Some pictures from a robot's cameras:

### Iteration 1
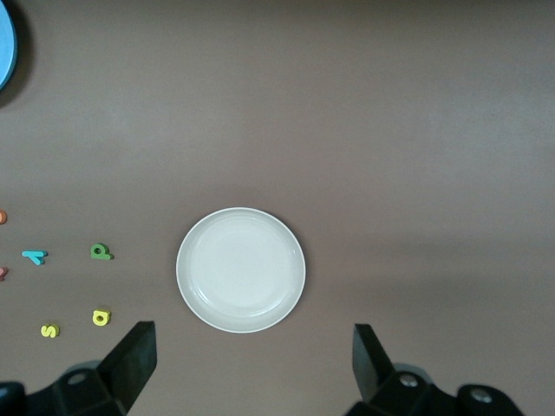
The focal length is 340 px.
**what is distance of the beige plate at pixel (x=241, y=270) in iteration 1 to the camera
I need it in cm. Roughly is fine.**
53 centimetres

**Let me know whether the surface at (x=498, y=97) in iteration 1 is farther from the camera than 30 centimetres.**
yes


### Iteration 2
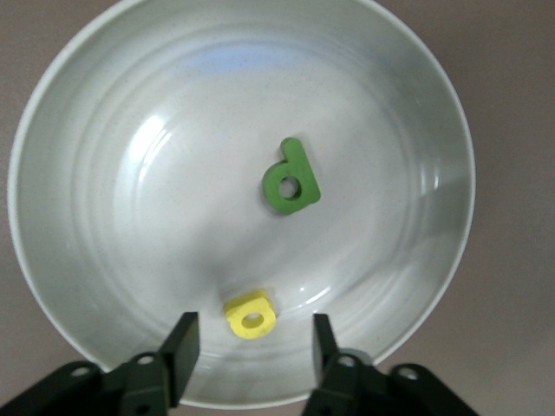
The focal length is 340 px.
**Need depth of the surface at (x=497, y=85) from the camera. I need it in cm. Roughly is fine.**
17 centimetres

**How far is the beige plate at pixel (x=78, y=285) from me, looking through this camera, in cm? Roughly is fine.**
15 centimetres


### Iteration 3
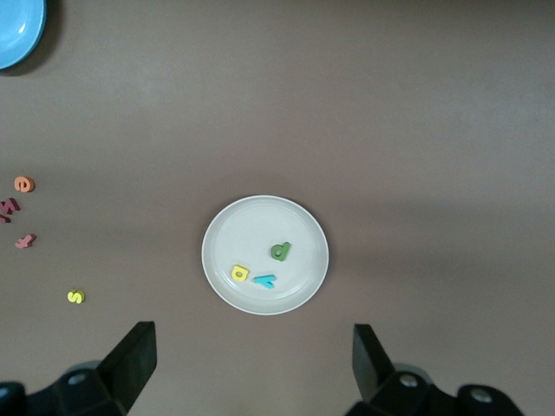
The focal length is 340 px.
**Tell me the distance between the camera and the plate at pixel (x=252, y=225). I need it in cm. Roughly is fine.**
53 centimetres

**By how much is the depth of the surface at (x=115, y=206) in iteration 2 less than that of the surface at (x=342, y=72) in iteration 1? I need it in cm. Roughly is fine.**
35 centimetres

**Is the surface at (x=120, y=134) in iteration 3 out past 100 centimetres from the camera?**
no

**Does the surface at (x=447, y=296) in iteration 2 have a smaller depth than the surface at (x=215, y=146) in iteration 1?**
yes

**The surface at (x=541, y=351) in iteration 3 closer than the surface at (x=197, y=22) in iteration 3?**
no

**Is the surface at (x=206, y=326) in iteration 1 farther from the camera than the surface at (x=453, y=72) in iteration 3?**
yes

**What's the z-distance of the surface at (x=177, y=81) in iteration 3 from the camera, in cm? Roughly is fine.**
50 centimetres

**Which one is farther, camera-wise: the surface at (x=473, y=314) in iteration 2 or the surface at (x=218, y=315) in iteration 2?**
the surface at (x=473, y=314) in iteration 2

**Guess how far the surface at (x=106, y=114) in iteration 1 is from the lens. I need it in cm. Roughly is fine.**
52 centimetres

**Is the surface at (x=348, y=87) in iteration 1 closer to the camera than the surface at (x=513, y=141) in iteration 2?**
no

